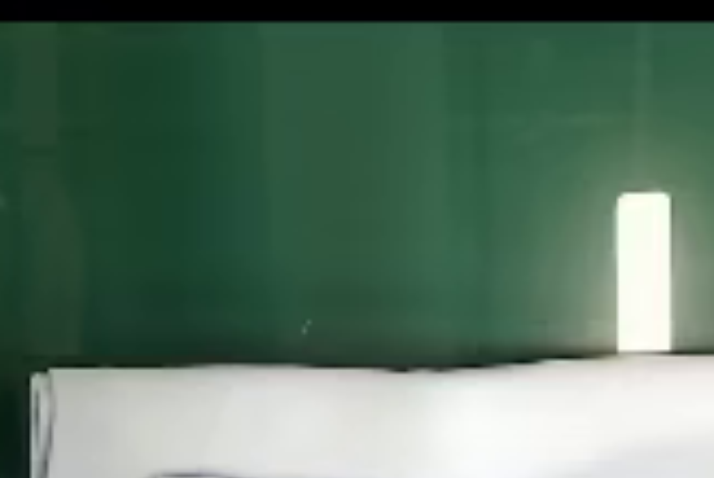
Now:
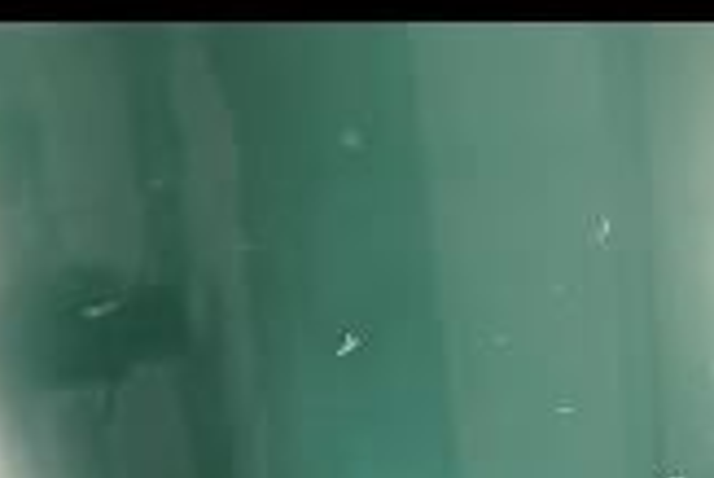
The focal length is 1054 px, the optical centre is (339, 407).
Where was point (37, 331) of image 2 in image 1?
out of view
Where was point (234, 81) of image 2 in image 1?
out of view
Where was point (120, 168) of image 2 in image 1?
out of view
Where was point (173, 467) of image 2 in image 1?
out of view
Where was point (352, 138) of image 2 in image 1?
out of view
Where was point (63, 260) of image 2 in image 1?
out of view
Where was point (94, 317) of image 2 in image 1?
out of view
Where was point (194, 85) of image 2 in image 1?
out of view
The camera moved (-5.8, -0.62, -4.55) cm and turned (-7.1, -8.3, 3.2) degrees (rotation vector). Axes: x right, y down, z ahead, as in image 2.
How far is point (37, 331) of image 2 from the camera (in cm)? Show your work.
Match in image 1: out of view, so can't triangulate
Estimated depth ≈ 30.6 cm
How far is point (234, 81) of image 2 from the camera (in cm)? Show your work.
Match in image 1: out of view, so can't triangulate
Estimated depth ≈ 30.4 cm
